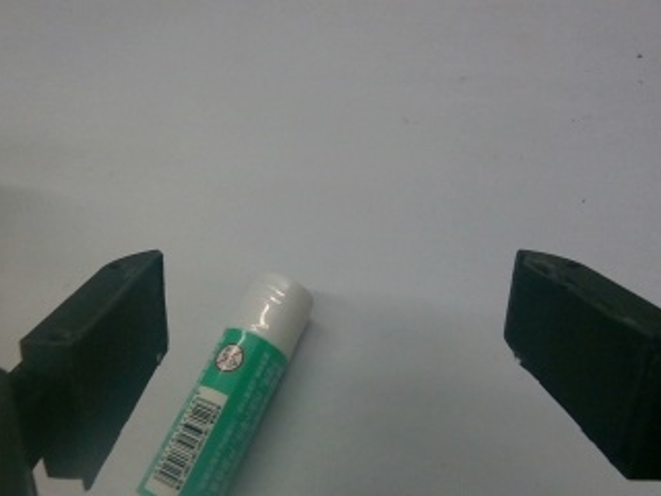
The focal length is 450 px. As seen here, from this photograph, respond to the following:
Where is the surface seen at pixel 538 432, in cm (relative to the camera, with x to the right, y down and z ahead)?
(6.8, 6.1, 15.3)

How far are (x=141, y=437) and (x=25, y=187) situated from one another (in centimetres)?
16.3

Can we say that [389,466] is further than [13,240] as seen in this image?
No

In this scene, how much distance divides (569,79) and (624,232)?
10.9 centimetres

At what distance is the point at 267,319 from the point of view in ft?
0.51

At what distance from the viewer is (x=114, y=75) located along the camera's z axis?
29.6 centimetres

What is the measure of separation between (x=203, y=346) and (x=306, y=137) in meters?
0.13

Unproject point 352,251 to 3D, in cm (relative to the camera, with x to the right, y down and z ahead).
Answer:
(0.9, 0.1, 19.9)

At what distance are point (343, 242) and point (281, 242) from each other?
28mm

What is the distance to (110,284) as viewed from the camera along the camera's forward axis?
78mm

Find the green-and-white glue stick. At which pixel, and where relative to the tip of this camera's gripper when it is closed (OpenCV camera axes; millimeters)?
(234, 404), offset (-30, 43, 26)

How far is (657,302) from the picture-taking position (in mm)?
179

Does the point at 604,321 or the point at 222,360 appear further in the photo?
the point at 222,360

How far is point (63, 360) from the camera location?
2.37 inches

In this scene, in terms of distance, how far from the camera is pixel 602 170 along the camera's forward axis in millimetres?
220

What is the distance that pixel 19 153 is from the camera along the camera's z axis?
0.823 ft

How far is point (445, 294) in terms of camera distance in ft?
0.61

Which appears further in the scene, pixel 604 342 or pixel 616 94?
pixel 616 94
